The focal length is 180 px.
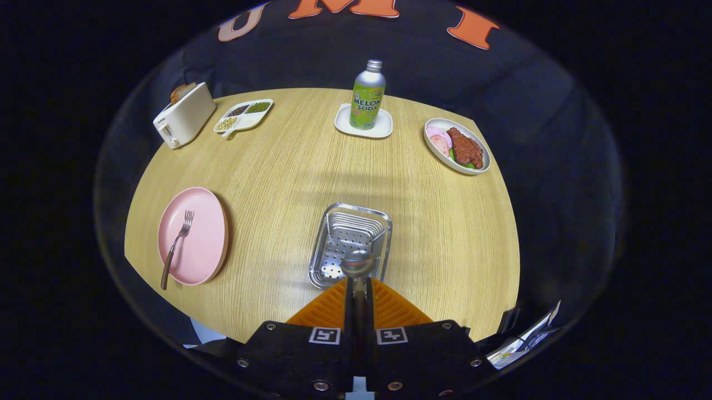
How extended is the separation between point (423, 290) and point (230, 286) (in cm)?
31.6

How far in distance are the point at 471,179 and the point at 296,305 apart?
0.45 metres

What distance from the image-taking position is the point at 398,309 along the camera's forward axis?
0.299 ft

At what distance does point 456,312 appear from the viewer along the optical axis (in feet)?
0.76

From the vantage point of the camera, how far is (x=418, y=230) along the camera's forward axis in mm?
293

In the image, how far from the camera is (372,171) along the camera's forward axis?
0.34m

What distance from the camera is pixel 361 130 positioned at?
385 mm

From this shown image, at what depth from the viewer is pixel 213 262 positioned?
219mm

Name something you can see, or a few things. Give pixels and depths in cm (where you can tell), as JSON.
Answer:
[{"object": "bench", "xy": [288, 166], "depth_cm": 32.7}, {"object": "fork", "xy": [169, 261]}, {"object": "soda bottle", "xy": [367, 97], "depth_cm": 29.2}, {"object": "wire cutlery holder", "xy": [378, 222]}, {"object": "spoon", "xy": [358, 265]}, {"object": "food dish", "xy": [457, 145], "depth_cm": 36.6}]

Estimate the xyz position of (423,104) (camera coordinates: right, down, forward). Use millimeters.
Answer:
(211, -399, 497)

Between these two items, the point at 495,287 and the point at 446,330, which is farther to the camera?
the point at 495,287

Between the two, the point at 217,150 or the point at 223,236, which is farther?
the point at 217,150

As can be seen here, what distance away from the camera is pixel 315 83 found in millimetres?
525

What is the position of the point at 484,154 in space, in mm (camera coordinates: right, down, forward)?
(321, -157, 376)

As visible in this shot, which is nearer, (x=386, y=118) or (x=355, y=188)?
(x=355, y=188)

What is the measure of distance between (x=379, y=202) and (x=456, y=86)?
0.60 m

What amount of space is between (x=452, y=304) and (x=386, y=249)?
0.541ft

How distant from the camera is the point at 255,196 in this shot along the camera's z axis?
0.29 metres
